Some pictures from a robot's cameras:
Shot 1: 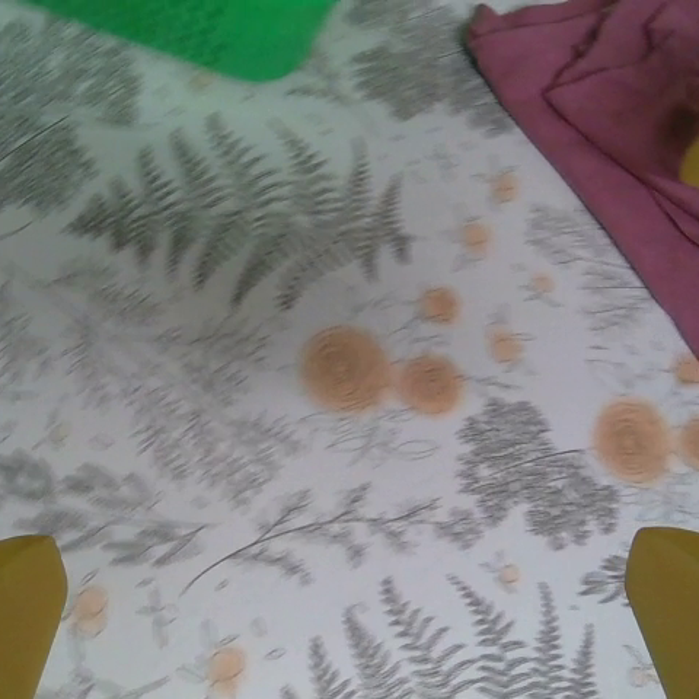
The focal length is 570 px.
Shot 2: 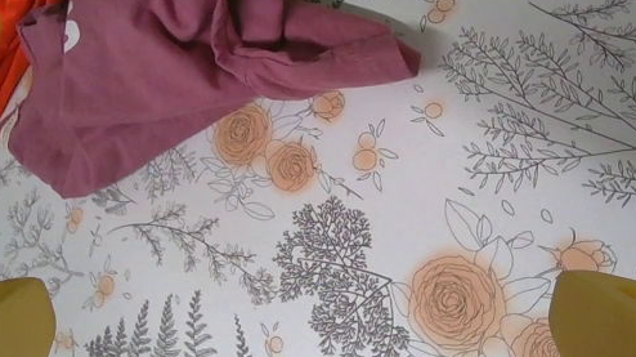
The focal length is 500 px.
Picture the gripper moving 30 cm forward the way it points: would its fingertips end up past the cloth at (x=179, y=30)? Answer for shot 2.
yes
